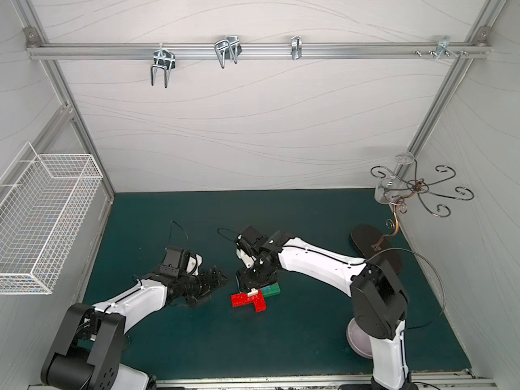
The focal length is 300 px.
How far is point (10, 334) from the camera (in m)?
0.712
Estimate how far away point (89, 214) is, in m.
0.745
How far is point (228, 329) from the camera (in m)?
0.890
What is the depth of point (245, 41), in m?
0.824
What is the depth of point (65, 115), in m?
0.905
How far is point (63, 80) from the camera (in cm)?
88.9
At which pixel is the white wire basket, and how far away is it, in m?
(22, 234), 0.703 m
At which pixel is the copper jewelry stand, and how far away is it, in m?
(379, 250), 1.041 m
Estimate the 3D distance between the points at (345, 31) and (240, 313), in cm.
86.1
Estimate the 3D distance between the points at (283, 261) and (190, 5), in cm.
68.6
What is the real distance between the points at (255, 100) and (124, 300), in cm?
72.8
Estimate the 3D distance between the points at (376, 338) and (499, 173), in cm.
57.9
